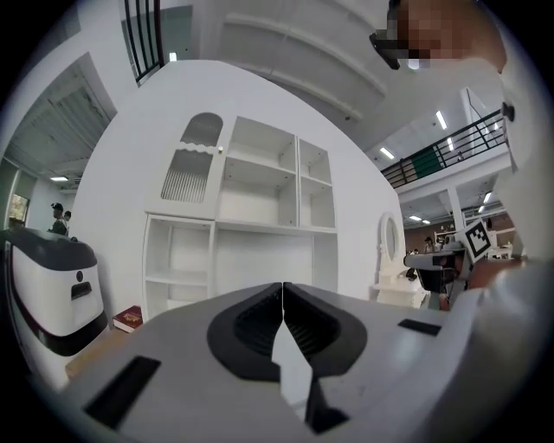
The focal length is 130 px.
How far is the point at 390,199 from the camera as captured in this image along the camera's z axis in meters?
1.69

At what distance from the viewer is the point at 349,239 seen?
1094 millimetres

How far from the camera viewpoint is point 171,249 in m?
0.63

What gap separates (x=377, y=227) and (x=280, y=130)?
147.3cm

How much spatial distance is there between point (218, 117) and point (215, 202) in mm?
505

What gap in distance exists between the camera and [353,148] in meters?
1.51

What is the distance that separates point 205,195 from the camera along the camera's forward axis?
19.19 inches

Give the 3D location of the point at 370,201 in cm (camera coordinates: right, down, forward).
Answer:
(109.2, -22.9, 138.0)

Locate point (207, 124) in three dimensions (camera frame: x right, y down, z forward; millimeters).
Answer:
(-377, -500, 537)

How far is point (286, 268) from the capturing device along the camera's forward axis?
0.87 m

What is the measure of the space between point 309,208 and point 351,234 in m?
0.48

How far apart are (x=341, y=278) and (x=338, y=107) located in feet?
17.47

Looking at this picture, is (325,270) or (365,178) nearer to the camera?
(325,270)

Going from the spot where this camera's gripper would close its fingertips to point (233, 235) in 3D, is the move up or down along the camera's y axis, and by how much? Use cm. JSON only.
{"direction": "down", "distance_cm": 4.3}

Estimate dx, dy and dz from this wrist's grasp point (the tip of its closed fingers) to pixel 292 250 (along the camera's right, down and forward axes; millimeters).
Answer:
(79, 163, 802)

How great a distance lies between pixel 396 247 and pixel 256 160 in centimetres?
203.8

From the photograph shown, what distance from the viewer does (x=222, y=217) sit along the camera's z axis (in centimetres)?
73.6

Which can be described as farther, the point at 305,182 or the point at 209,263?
the point at 305,182

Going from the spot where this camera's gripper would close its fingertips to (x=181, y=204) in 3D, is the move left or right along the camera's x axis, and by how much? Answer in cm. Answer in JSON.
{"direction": "left", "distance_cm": 39.8}

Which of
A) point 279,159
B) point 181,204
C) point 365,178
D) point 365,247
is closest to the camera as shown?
point 181,204

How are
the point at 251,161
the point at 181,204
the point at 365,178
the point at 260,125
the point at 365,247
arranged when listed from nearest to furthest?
the point at 181,204, the point at 251,161, the point at 260,125, the point at 365,247, the point at 365,178

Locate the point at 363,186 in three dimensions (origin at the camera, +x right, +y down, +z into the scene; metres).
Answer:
(0.982, -0.399, 1.369)

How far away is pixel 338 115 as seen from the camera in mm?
3709

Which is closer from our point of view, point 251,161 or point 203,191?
point 203,191

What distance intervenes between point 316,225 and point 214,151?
0.80 metres

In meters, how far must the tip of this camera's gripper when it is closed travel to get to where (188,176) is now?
0.59

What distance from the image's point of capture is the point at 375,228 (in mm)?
1318
